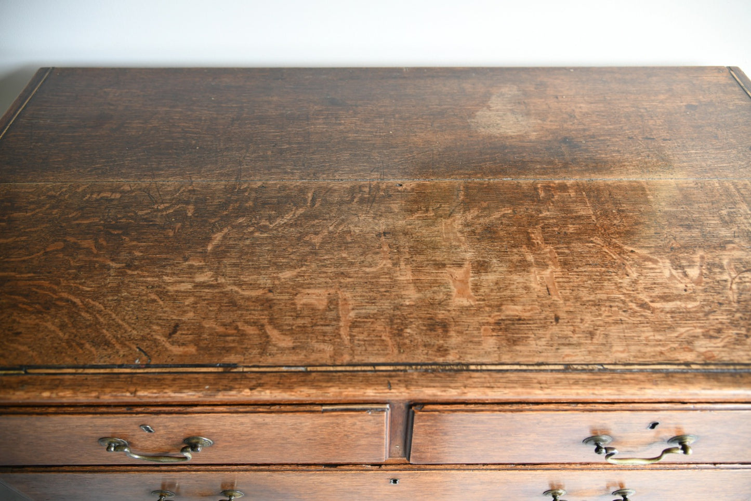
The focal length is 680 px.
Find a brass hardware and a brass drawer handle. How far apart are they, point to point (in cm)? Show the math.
Brass hardware: at (185, 451), depth ≈ 77.0 cm
Brass drawer handle: at (612, 451), depth ≈ 77.1 cm
Gap across the image ≈ 48.1 cm
Depth gap = 77.1 − 77.0 = 0.1 cm
Straight-line distance = √(gap across the image² + depth gap²) = √(48.1² + 0.1²) = 48.1 cm
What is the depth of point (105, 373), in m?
0.708
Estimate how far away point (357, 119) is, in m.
0.982
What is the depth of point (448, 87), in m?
1.037
